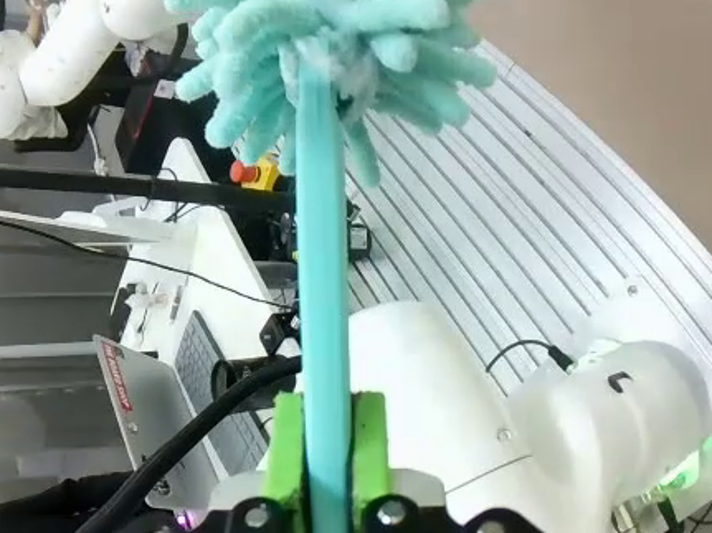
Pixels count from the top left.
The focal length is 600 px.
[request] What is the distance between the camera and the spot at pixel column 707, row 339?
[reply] about 52.0 centimeters
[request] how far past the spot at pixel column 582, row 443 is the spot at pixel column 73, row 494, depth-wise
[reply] about 105.4 centimeters
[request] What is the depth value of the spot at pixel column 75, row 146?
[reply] about 272.7 centimeters
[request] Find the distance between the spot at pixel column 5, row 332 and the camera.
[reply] about 280.8 centimeters
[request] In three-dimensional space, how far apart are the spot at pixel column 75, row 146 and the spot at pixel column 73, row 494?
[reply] about 191.5 centimeters
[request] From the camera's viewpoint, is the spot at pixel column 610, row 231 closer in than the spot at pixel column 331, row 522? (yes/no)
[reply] no
